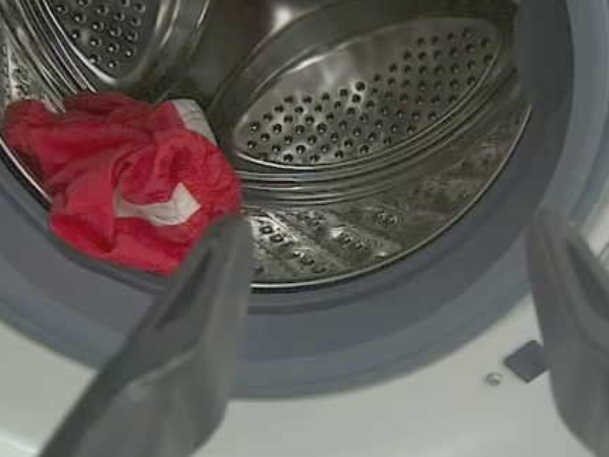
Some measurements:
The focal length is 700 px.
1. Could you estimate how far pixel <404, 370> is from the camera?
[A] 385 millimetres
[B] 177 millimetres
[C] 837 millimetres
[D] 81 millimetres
A
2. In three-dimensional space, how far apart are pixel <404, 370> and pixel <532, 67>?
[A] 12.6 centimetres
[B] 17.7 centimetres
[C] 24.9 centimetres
B
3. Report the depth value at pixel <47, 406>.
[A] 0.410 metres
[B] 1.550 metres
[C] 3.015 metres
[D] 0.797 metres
A
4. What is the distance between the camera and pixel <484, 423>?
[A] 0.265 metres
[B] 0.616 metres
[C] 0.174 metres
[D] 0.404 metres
D
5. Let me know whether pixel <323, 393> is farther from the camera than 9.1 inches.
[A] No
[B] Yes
B
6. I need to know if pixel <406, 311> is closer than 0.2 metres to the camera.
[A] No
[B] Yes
A
